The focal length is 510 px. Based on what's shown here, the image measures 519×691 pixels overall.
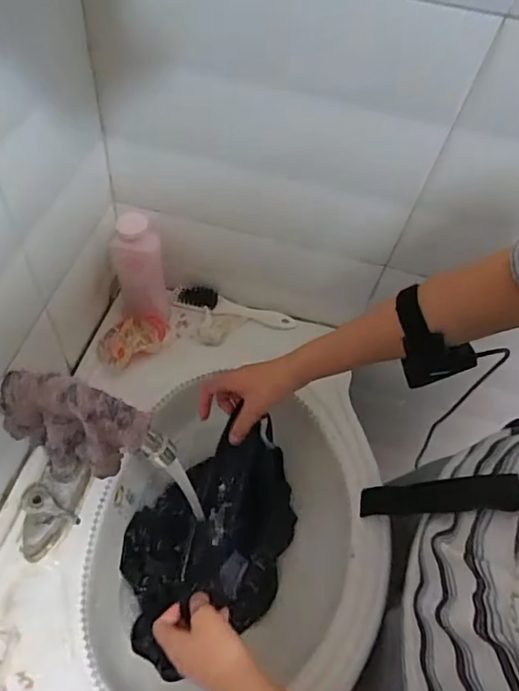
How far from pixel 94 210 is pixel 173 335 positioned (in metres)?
0.229

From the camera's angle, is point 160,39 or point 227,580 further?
point 227,580

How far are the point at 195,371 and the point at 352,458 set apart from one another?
24.3cm

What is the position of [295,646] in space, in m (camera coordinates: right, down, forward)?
(0.039, 0.340, 0.605)

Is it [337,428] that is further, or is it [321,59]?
[337,428]

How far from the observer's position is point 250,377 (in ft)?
1.897

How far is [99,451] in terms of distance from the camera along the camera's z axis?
0.442 meters

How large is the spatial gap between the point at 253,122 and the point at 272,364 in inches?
10.45

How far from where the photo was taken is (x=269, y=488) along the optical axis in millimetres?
693

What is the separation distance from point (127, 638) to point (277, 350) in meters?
0.405

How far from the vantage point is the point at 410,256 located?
2.066 feet

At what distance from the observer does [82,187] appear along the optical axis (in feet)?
1.872

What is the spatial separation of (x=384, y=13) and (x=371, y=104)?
0.082 m

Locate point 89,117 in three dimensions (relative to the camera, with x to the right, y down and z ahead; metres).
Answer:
(-0.182, -0.245, 0.517)

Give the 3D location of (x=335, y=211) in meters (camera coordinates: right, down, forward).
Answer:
(0.090, -0.161, 0.599)

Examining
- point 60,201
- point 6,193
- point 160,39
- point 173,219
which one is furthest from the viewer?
point 173,219

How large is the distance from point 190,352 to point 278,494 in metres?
0.232

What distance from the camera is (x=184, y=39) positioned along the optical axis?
1.559ft

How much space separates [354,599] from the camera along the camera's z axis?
0.578 m

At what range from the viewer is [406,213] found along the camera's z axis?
578 mm

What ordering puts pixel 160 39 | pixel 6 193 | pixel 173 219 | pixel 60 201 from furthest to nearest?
1. pixel 173 219
2. pixel 60 201
3. pixel 160 39
4. pixel 6 193

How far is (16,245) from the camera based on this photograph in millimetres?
468

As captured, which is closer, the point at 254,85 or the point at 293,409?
the point at 254,85
